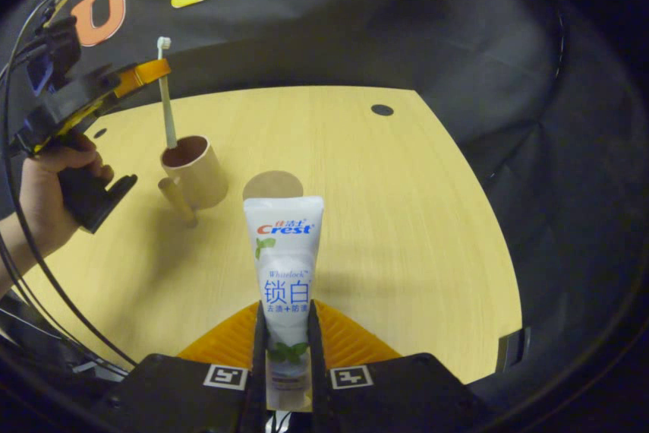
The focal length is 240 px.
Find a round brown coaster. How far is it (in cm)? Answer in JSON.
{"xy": [272, 184], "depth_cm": 37.8}
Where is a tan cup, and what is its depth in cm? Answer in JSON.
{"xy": [196, 172], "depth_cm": 29.9}
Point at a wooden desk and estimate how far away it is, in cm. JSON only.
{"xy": [397, 219], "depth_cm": 32.3}
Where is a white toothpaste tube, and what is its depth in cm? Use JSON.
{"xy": [284, 257], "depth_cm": 12.8}
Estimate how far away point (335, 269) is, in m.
0.283
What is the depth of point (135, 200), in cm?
37.1
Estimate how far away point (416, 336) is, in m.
0.214
